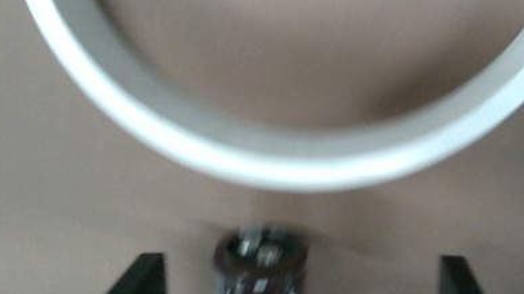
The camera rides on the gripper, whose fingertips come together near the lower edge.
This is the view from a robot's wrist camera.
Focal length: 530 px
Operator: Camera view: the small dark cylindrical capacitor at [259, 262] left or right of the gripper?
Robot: left
